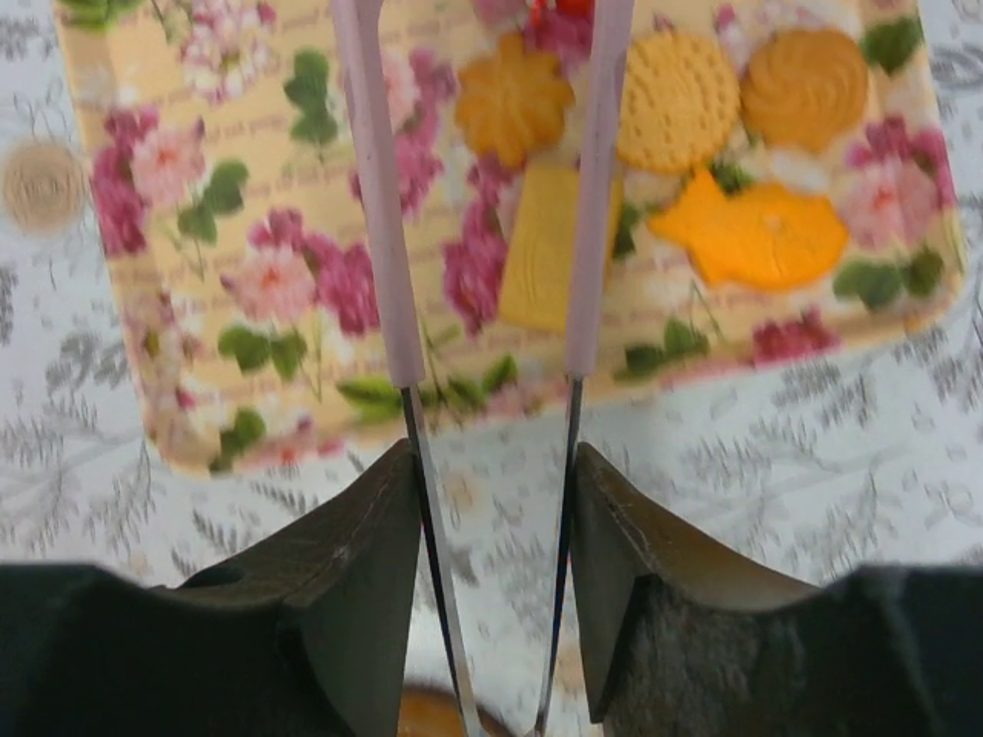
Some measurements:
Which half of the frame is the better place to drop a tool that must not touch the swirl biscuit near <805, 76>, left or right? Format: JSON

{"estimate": "left"}

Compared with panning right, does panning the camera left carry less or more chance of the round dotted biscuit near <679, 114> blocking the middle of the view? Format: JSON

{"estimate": "less"}

